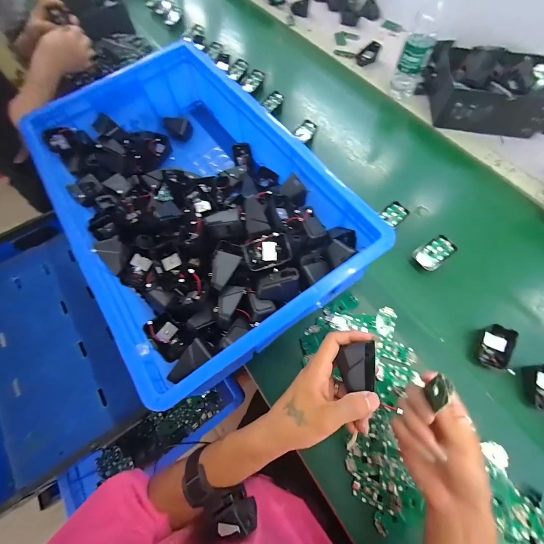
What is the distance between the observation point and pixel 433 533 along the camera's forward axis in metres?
0.265

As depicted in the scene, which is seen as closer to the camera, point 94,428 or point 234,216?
point 234,216

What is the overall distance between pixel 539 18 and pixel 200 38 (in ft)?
3.175

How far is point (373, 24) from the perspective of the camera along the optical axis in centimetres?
89.1

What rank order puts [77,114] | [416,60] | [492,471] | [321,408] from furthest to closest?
[416,60] > [77,114] > [492,471] > [321,408]

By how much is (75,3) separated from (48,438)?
5.190 feet

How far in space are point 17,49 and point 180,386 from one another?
1082mm

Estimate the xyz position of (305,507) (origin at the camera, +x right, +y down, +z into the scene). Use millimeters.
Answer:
(58, 407, 434)

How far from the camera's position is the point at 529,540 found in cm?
32.0

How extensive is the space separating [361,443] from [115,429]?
47.7 cm

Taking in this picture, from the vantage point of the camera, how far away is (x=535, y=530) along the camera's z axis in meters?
0.323

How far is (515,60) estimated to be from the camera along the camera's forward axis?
0.649 m

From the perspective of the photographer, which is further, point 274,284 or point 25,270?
point 25,270

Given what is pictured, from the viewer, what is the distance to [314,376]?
0.863 feet

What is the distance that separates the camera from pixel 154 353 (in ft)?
1.207

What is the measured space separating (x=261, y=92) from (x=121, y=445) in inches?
40.01

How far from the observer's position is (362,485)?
36.7 cm

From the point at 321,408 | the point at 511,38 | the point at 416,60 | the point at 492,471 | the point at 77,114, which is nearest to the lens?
the point at 321,408

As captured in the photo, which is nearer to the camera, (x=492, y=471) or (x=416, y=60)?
(x=492, y=471)

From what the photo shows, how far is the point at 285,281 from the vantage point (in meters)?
0.376

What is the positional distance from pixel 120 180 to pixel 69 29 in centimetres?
45.5

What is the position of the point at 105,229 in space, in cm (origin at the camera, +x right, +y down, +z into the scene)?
(-29.6, -7.5, 45.2)

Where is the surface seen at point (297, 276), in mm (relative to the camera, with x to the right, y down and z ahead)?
(38, 7, 378)
